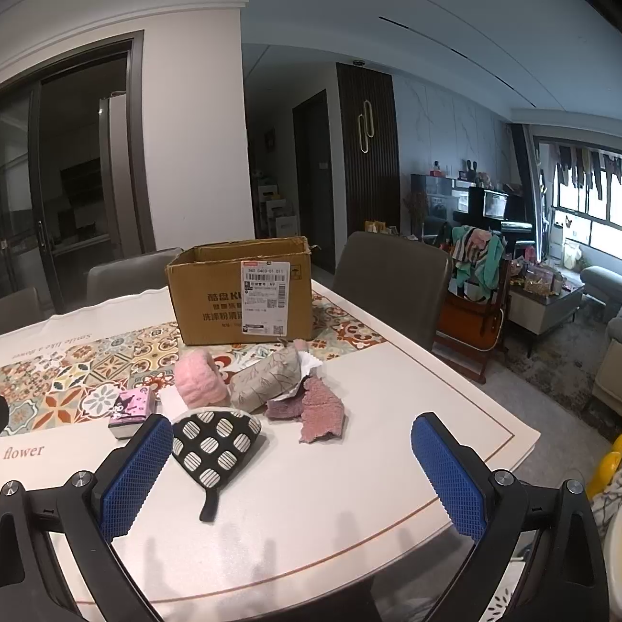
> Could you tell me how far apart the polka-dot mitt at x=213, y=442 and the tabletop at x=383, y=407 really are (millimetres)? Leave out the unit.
201
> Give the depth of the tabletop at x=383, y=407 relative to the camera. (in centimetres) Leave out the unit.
33.9
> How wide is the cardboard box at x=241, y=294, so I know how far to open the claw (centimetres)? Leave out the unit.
22.6
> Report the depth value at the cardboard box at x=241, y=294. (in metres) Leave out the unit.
0.449
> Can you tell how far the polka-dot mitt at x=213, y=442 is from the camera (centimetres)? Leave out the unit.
26.7
